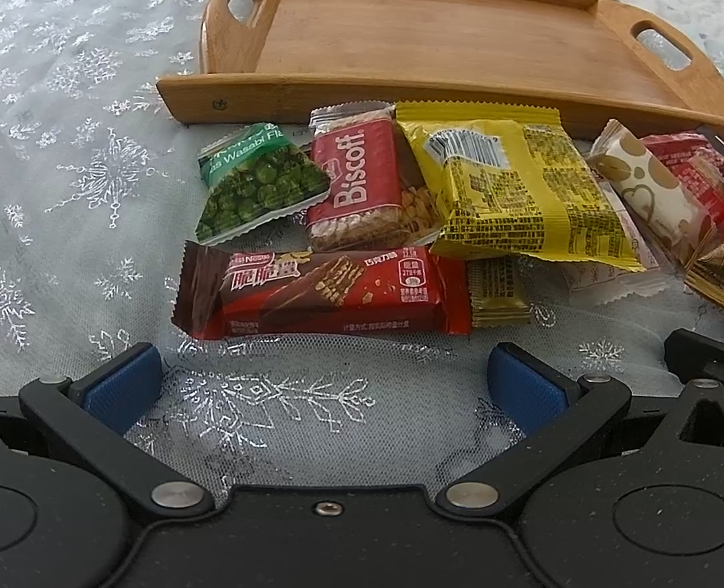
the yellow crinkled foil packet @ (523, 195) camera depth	6.3in
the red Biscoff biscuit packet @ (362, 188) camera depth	6.8in
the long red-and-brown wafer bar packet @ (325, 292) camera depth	5.9in
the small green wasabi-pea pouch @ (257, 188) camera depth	6.8in
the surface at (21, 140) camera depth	8.4in
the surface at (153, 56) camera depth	10.9in
